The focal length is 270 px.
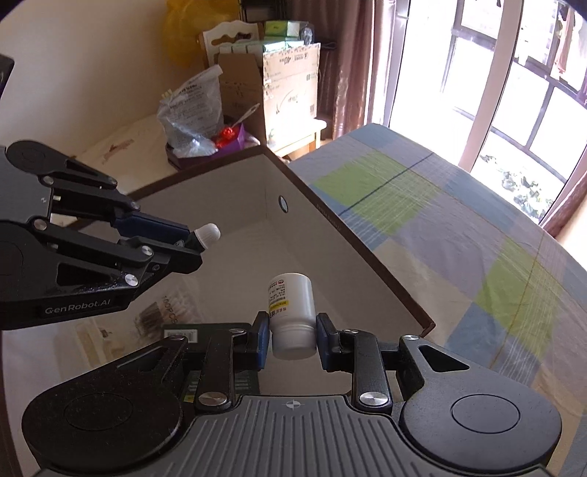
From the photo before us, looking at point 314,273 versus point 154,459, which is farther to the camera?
point 314,273

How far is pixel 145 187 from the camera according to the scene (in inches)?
9.56

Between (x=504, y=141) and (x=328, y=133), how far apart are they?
2.206 m

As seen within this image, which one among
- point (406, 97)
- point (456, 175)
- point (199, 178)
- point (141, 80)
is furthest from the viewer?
point (406, 97)

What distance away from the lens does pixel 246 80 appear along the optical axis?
893 millimetres

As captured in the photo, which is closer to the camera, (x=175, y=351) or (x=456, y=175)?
(x=175, y=351)

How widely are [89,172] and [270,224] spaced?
0.824ft

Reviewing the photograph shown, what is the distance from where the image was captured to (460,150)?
1400mm

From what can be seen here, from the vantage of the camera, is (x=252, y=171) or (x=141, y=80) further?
(x=141, y=80)

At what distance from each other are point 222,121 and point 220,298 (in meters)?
0.915

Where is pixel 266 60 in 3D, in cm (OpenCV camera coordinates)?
(-9.3, -70.5, 81.8)

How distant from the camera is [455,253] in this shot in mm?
344

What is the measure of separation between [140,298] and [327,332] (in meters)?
0.271

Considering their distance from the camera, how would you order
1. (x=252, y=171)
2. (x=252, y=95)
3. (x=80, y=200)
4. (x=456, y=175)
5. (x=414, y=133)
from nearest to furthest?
(x=80, y=200) → (x=252, y=171) → (x=456, y=175) → (x=252, y=95) → (x=414, y=133)

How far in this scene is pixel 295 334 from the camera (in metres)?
0.127

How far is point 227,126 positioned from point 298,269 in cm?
92.9

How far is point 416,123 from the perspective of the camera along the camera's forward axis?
1.533 m

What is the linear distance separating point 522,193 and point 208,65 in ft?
8.127

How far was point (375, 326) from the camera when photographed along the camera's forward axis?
22.5 cm

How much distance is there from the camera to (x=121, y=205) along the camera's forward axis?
5.78 inches

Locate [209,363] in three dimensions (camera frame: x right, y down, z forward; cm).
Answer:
(-2.5, 3.3, 7.5)

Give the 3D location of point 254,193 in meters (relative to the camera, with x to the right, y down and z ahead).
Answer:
(-0.046, -0.074, 0.328)

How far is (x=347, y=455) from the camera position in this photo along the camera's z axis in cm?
4.0
